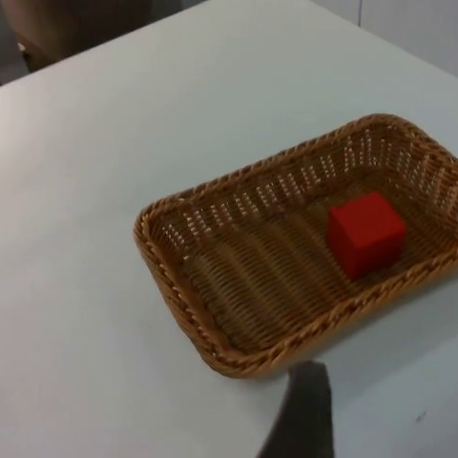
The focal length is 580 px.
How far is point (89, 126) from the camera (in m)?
0.70
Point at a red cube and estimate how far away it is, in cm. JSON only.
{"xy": [364, 236], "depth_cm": 49.0}
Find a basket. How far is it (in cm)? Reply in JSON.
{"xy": [253, 285], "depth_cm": 52.5}
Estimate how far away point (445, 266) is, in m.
0.47
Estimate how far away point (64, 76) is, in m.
0.78
